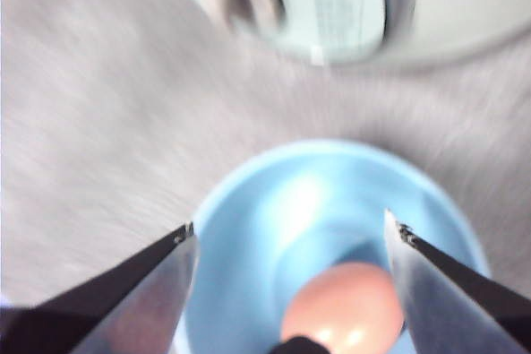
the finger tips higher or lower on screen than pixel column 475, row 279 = Higher.
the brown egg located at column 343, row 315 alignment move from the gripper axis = Right by 0.8 inches, down by 1.8 inches.
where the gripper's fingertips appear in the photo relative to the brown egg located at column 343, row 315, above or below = Above.
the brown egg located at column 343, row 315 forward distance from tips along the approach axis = 0.5 inches.
